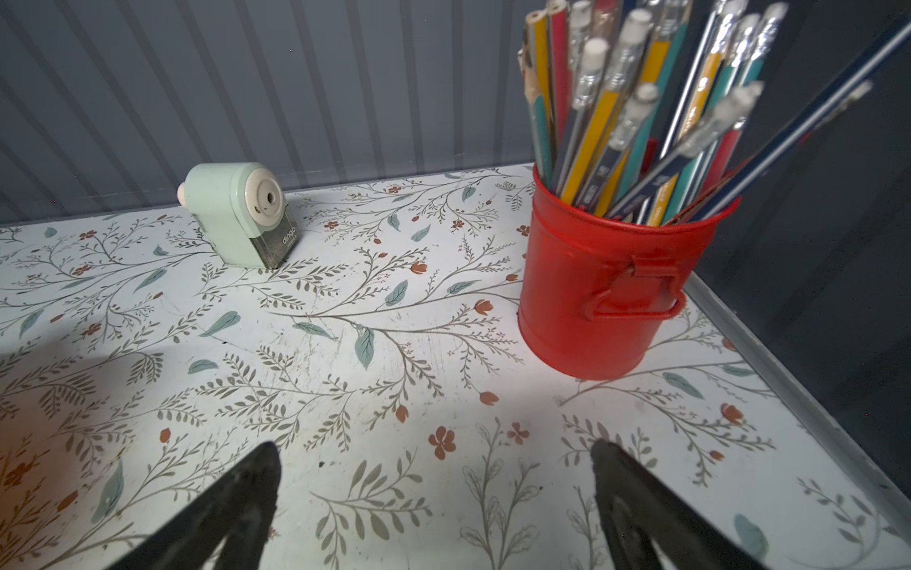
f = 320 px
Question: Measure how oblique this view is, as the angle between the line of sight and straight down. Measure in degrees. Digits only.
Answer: 46

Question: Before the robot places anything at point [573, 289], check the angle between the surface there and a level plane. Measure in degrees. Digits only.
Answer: 89

